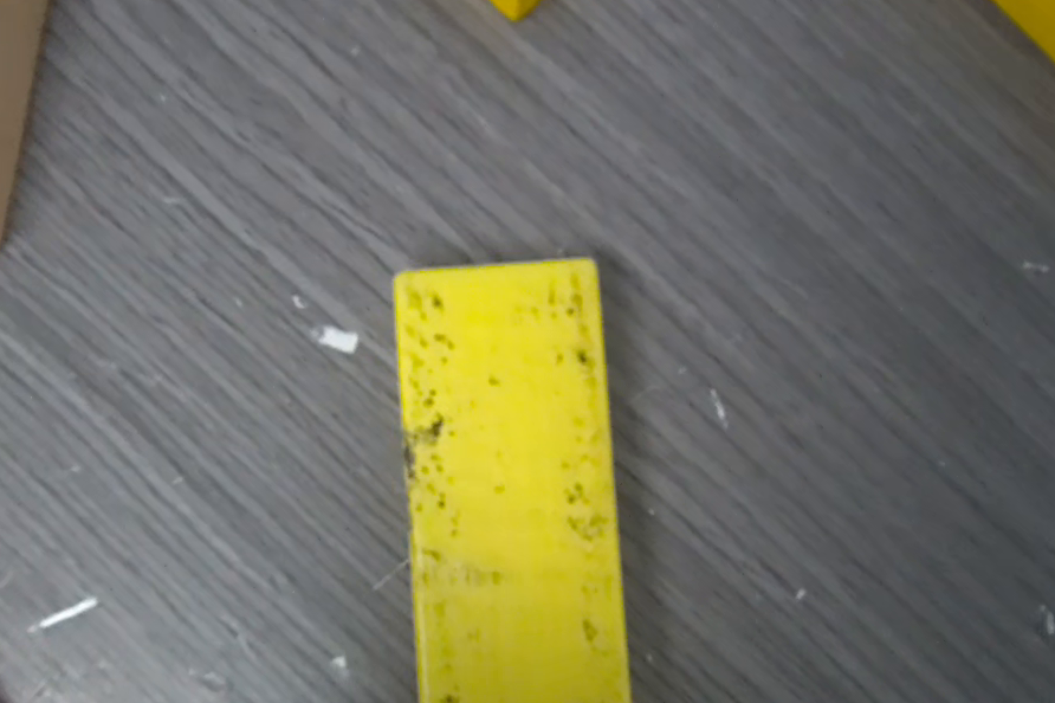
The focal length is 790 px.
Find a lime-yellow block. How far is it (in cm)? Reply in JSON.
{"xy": [507, 436], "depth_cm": 11.1}
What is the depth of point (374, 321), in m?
0.126
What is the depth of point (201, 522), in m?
0.123
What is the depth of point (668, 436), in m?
0.125
